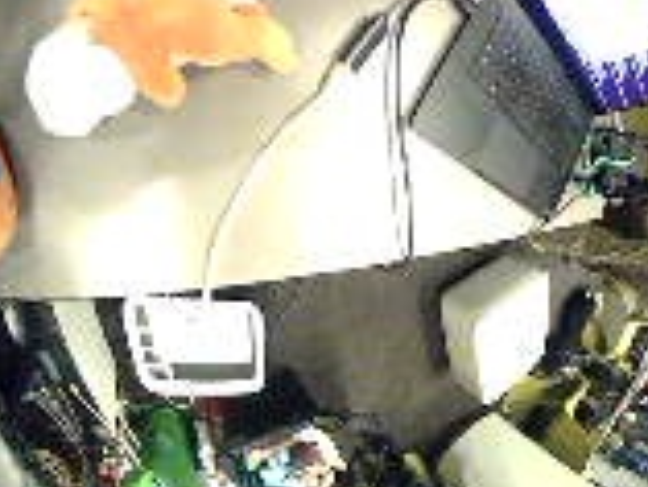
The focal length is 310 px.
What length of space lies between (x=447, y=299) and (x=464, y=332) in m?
0.160

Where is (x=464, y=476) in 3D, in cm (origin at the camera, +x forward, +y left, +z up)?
(156.6, -69.7, -148.9)

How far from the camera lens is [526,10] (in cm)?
28.7

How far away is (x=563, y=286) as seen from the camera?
71.86 inches

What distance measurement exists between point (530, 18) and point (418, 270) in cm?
106.9

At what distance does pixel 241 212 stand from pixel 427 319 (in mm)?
1262

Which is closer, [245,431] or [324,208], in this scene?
[324,208]

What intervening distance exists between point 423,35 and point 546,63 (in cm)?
22.3

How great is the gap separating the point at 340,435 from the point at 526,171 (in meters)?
1.452

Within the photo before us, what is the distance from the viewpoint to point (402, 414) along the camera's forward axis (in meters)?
1.570

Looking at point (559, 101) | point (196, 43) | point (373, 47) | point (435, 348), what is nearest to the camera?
point (196, 43)

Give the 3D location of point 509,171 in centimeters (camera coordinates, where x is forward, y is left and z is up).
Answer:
(37.6, -25.7, 10.1)

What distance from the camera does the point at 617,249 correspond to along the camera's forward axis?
0.860m

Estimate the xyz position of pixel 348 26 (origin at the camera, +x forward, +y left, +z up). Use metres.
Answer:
(0.264, -0.008, 0.206)

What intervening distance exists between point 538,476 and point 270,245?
2033mm

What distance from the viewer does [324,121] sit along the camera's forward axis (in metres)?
0.295

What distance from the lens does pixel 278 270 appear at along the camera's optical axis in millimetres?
336

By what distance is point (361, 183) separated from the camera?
331 mm

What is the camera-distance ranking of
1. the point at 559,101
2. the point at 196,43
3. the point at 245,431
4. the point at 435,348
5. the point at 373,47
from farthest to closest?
1. the point at 435,348
2. the point at 245,431
3. the point at 559,101
4. the point at 373,47
5. the point at 196,43

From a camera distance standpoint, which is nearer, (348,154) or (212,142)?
(212,142)

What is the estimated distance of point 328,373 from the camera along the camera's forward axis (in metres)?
1.289

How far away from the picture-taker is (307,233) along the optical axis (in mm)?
333

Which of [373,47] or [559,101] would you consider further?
[559,101]
